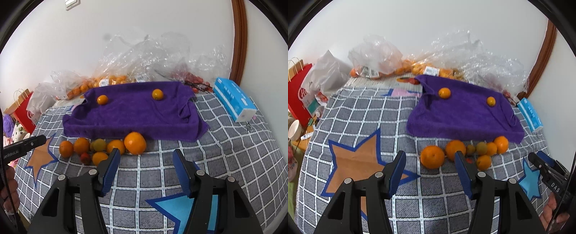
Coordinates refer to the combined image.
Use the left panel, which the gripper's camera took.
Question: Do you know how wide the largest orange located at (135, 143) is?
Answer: 3.9 cm wide.

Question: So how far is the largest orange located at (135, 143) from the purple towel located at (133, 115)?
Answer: Roughly 11.1 cm.

